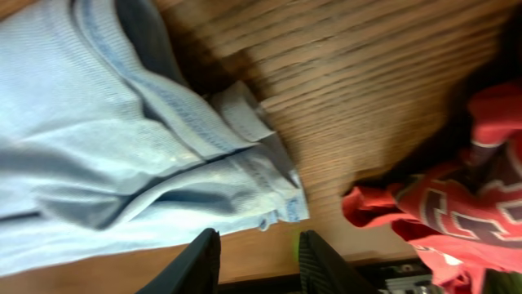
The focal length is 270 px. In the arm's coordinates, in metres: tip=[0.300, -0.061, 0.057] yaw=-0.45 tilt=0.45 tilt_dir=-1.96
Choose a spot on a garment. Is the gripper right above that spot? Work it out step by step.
Garment: pixel (452, 211)
Spot straight below the gripper: (255, 119)
Offset right in the picture: about 0.088 m
Offset up in the picture: about -0.014 m
Picture right, in the arm's axes = (cos(yaw), sin(yaw)) = (cos(-0.45), sin(-0.45)) = (0.900, -0.435)
Picture up, in the arm's axes = (-sin(yaw), cos(yaw)) = (0.435, 0.900)
Move = offset right * picture right + offset up * picture up = 0.088 * (0.900, -0.435) + (-0.014) * (0.435, 0.900) = (0.073, -0.051) m
New position = tip + move = (0.300, -0.061) + (0.073, -0.051) = (0.373, -0.112) m
Distance to move = sqrt(0.073^2 + (-0.051)^2) = 0.089 m
Lined up (within 0.02 m)? 0.089 >= 0.02, so no
